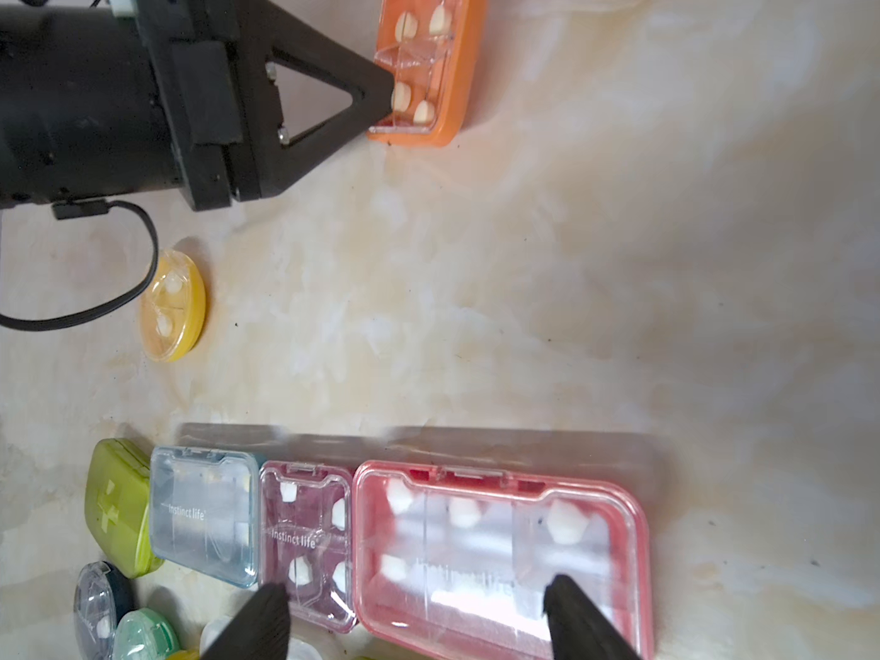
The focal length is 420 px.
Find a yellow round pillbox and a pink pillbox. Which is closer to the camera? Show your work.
Yellow round pillbox: pixel (173, 307), depth: about 30.5 cm
Pink pillbox: pixel (499, 562), depth: about 15.8 cm
Depths: 15.8 < 30.5
Answer: pink pillbox
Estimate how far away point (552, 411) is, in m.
0.168
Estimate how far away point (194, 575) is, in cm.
29.6
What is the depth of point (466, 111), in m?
0.196
